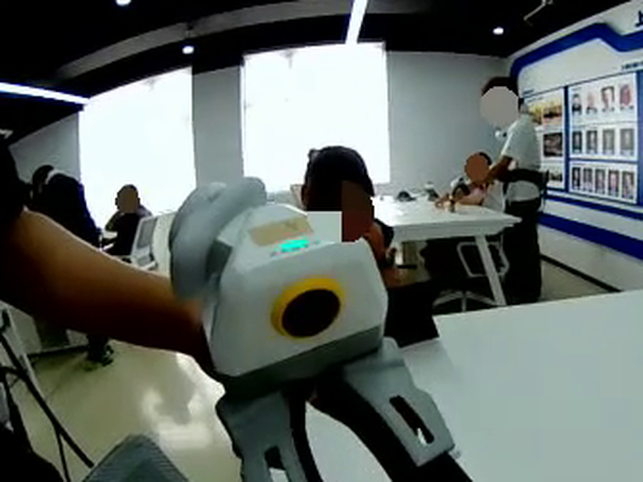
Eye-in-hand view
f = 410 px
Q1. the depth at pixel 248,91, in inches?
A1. 184.7 in, roughly.

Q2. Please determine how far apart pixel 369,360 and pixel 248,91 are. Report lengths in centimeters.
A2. I'd say 498.7 cm.

